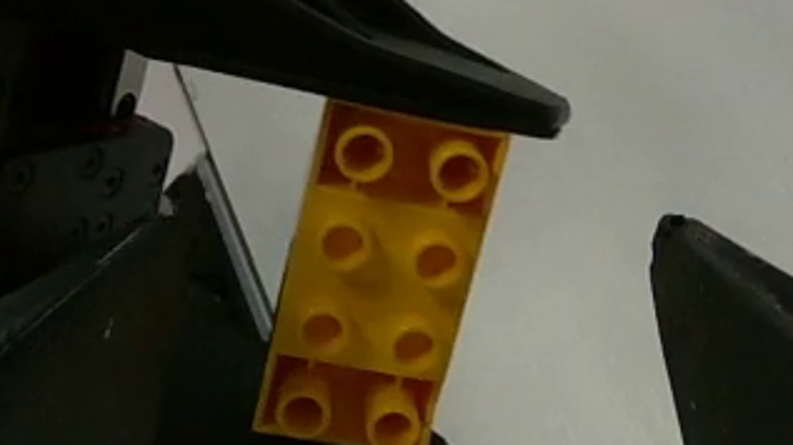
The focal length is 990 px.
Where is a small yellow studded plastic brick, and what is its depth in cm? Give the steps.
Location: (381, 276)
Endpoints: (289, 261), (466, 304)
Span in pixels = √((466 − 289)² + (304 − 261)²) = 182 px
Physical span ≈ 3.1 cm
Distance from the camera = focal length × physical span ÷ span in pixels = 990 × 3.1 ÷ 182 = 16.9 cm
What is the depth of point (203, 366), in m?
0.19
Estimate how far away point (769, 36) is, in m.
0.41
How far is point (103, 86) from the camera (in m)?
0.19
